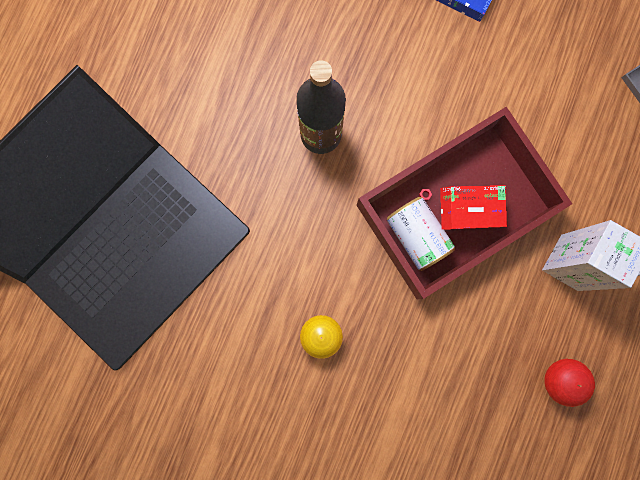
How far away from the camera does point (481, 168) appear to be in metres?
1.113

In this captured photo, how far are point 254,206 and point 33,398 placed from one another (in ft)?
1.681

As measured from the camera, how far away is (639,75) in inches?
44.53

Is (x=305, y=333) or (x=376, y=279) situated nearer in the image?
(x=305, y=333)

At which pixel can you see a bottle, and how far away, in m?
(321,109), 0.906 m

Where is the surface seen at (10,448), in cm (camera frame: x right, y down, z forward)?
(-53.8, 36.2, 106.4)

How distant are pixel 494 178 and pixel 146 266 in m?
0.644

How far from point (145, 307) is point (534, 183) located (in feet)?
2.379

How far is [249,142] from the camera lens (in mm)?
1122

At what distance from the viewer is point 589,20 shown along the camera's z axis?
1146 mm

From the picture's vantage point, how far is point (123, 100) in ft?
3.711

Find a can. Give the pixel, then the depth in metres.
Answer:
(420, 233), 1.027 metres

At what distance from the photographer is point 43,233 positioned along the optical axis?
1.054m

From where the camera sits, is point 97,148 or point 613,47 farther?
point 613,47

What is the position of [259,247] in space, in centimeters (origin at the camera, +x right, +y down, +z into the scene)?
(-10.9, 1.3, 110.1)

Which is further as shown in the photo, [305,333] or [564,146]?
[564,146]

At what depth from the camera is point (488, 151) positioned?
3.663 ft

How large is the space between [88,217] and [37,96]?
0.828 feet

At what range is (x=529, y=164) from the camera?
1071 mm
